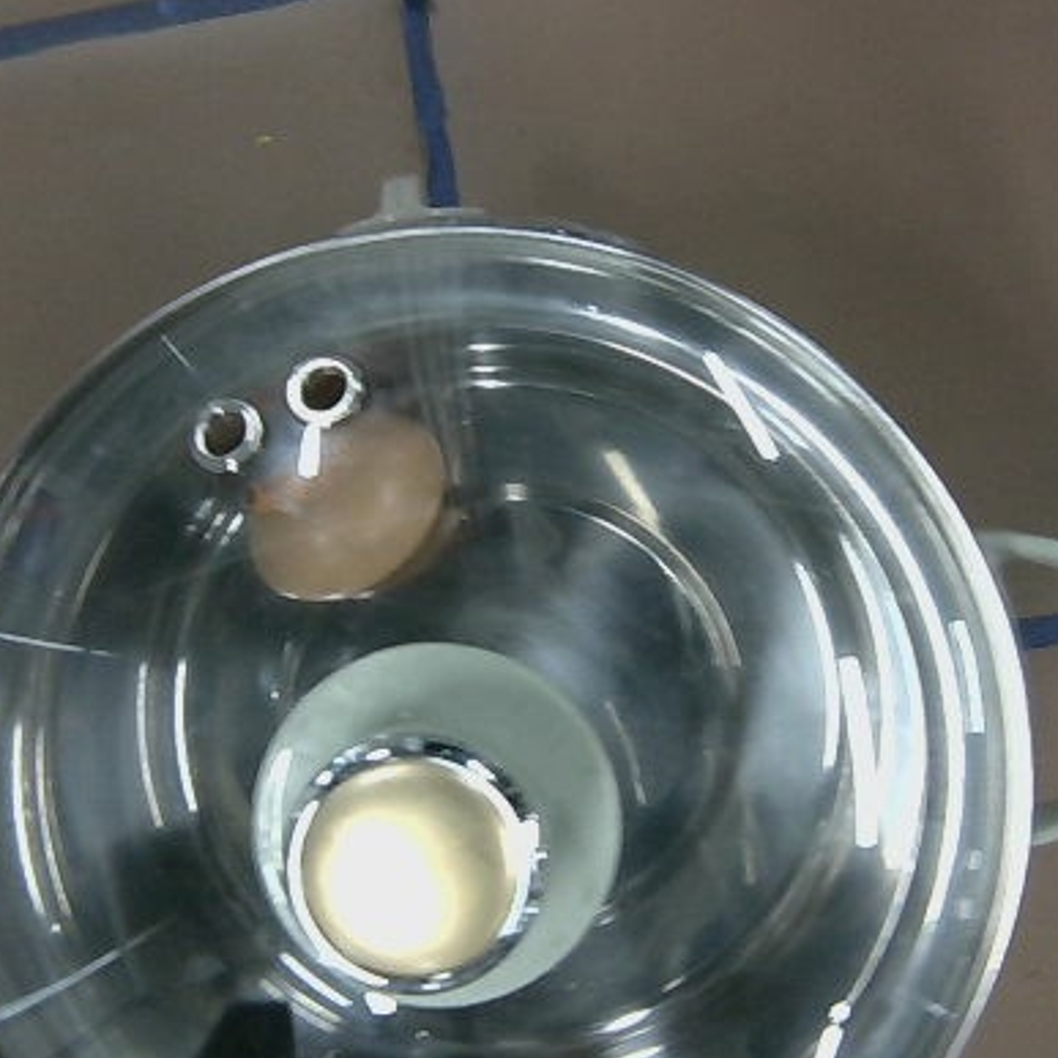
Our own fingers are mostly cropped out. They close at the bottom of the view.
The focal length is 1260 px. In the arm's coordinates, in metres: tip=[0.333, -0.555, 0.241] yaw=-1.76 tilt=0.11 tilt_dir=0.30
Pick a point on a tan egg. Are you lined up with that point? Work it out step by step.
Tan egg: at (332, 534)
Where the gripper would land: (658, 770)
Offset right in the image ≈ -0.084 m
Offset up in the image ≈ 0.067 m
Image right, in the arm's axes = (cos(yaw), sin(yaw)) = (cos(-1.76), sin(-1.76)) = (-0.188, -0.982)
Image up, in the arm's axes = (-sin(yaw), cos(yaw)) = (0.982, -0.188)
Move = offset right × image right + offset up × image up = -0.084 × (-0.188, -0.982) + 0.067 × (0.982, -0.188) = (0.082, 0.070) m
Target = tip + move = (0.333, -0.555) + (0.082, 0.070) = (0.415, -0.485) m
Length of the move = √(0.082² + 0.070²) = 0.108 m
Lined up (within 0.02 m)? 0.108 ≥ 0.02, so no
